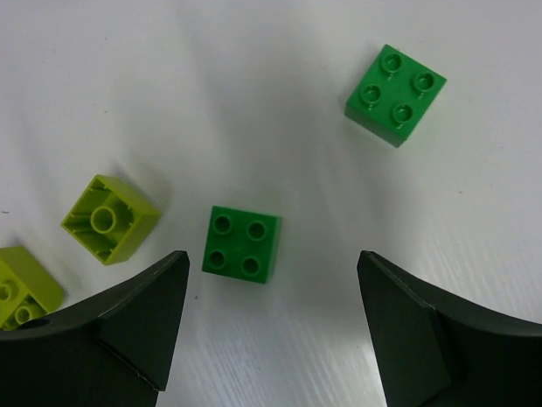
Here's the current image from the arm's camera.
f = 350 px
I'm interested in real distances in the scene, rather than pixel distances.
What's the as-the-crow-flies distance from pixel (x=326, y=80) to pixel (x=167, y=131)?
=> 87 mm
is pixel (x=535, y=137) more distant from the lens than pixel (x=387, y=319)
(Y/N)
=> Y
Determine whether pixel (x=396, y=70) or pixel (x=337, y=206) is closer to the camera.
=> pixel (x=396, y=70)
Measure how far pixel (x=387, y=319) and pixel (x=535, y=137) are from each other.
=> 118 mm
